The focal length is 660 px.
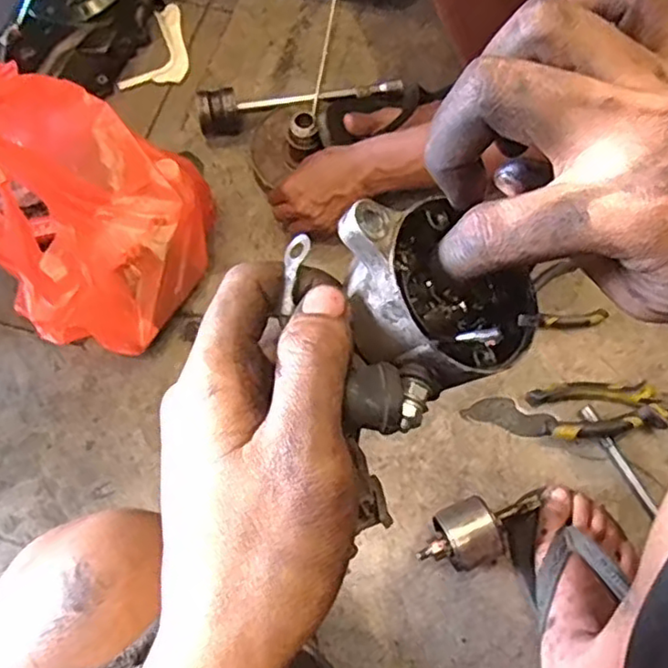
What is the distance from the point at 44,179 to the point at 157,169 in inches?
4.92

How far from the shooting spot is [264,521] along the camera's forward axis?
18.1cm

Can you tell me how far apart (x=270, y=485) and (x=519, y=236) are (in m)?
0.10

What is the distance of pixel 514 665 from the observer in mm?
646

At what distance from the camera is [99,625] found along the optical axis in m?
0.26

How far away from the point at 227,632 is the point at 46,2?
2.997 ft

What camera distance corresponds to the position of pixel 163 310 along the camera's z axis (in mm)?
723

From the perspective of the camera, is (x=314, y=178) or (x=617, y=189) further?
(x=314, y=178)

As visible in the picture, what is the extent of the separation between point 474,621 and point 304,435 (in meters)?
0.56

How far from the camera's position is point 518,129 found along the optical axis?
181mm

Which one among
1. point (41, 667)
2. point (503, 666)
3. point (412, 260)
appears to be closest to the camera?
point (412, 260)

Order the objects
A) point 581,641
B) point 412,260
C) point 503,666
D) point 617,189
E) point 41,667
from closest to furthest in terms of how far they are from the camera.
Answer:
point 617,189, point 412,260, point 41,667, point 581,641, point 503,666

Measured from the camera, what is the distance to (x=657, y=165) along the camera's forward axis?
0.17 meters

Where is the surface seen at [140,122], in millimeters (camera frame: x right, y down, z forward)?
(-258, -281, 873)

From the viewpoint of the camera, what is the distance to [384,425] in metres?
0.20

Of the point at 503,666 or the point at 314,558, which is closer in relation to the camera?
the point at 314,558

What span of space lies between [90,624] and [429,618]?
479mm

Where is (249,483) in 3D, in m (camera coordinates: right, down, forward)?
(-0.023, 0.041, 0.183)

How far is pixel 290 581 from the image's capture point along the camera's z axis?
0.18m

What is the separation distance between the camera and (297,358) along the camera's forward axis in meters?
0.19

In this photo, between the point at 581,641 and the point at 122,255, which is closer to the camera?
the point at 581,641

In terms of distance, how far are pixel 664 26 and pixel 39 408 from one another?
0.72m

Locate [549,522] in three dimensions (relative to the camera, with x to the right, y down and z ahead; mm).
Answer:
(214, 187, 653)
